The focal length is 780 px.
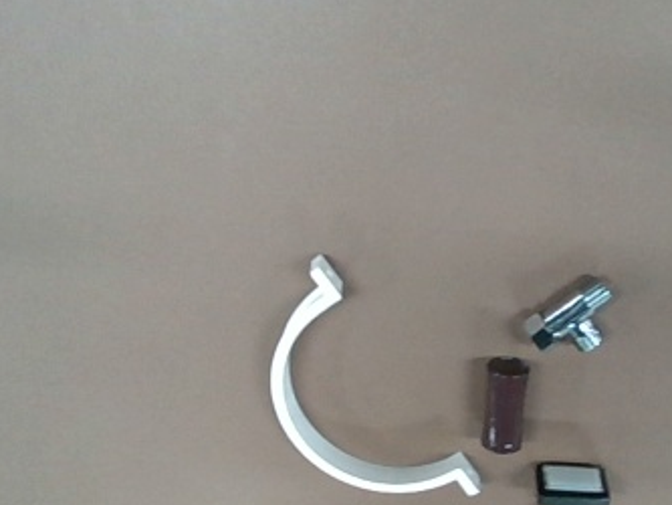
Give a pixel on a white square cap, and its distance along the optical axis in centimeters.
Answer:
[568,493], 51.6 centimeters

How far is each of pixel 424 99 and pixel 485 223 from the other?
0.279ft

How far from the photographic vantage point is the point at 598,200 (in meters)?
0.485

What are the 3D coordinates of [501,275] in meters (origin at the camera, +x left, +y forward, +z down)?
(-0.109, 0.508, 0.015)

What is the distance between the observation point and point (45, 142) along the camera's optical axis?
527 mm

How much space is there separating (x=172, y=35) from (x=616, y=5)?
10.24 inches

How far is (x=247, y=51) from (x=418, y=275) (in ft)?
0.563

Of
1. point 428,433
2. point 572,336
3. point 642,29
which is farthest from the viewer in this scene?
point 428,433

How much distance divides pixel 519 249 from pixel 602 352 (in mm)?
94

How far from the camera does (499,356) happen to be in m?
0.524

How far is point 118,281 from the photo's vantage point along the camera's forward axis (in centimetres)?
54.9

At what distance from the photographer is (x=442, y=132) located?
488mm

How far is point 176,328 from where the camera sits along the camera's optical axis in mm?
553

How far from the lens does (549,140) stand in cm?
47.9

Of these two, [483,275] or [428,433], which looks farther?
[428,433]

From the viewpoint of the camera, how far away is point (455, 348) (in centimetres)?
52.8

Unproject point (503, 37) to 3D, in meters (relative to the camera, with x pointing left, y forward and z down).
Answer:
(-0.099, 0.467, -0.125)

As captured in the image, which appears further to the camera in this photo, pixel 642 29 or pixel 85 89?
pixel 85 89
